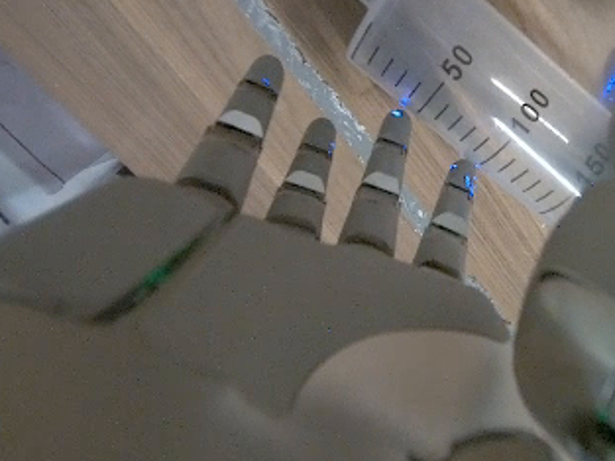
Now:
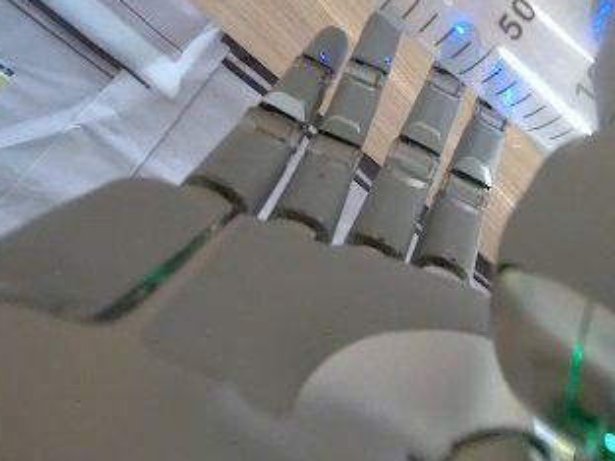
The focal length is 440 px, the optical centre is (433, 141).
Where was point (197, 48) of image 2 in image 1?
[85, 179]
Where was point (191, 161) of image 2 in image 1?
hidden
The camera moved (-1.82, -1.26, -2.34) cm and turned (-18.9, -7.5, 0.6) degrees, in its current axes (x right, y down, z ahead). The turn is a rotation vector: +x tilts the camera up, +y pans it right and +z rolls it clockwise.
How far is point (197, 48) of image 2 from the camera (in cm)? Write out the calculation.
In image 1: (85, 179)
Lens distortion: small, but non-square pixels can throw off triangulation
Depth by eye ≈ 41.4 cm
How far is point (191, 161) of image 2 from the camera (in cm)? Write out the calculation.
In image 1: hidden, so can't triangulate
Depth by eye ≈ 40.2 cm
